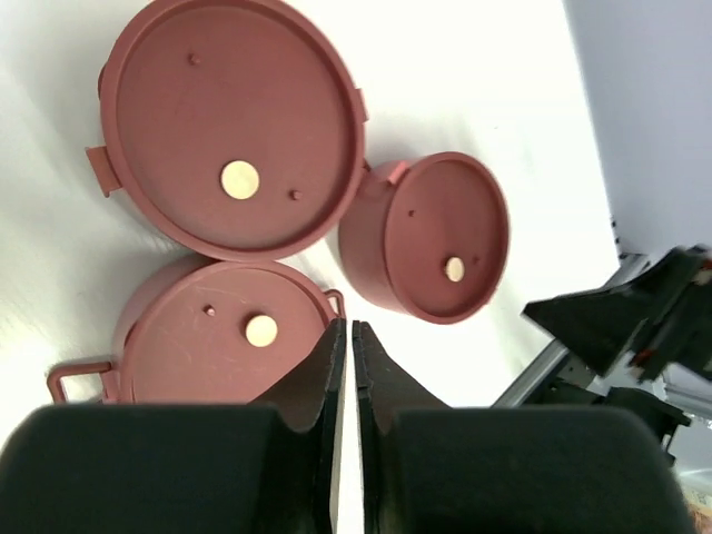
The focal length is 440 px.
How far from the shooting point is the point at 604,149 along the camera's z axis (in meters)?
0.612

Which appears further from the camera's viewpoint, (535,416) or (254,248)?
(254,248)

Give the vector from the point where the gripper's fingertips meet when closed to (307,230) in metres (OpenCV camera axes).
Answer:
(-0.029, -0.044, 0.115)

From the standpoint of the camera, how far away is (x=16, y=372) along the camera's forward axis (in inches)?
10.52

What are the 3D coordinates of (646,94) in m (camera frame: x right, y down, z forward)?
(0.392, -0.240, 0.581)

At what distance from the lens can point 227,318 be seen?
0.273m

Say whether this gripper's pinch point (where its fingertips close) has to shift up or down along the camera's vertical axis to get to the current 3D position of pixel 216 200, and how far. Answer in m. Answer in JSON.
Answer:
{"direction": "up", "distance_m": 0.058}

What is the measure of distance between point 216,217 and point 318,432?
214mm

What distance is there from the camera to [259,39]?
0.237 metres

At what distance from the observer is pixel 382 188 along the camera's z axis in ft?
1.127

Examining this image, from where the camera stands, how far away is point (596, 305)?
1.023ft

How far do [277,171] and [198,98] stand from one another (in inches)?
2.21

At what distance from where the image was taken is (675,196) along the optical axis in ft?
2.048

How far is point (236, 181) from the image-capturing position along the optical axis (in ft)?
0.785

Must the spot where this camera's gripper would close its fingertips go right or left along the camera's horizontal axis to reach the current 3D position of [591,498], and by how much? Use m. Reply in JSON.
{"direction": "right", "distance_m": 0.018}

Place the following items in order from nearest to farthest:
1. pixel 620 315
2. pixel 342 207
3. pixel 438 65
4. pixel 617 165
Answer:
pixel 342 207, pixel 620 315, pixel 438 65, pixel 617 165

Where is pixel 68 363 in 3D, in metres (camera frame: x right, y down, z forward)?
(-0.190, 0.061, 0.282)

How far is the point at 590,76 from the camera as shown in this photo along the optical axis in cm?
56.8

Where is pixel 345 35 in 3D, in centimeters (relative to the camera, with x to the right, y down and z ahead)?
(-1.0, -20.0, 36.5)

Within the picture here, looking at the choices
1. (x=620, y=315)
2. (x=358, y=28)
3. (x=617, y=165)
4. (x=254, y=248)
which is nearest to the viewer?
(x=254, y=248)

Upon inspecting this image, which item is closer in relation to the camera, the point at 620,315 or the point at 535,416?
the point at 535,416

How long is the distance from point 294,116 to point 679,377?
859mm

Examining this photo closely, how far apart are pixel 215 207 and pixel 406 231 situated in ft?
0.522

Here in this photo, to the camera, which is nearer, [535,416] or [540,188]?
[535,416]

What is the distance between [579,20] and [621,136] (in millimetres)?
179

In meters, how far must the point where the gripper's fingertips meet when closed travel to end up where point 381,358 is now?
0.047

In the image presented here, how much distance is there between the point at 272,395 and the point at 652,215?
759 millimetres
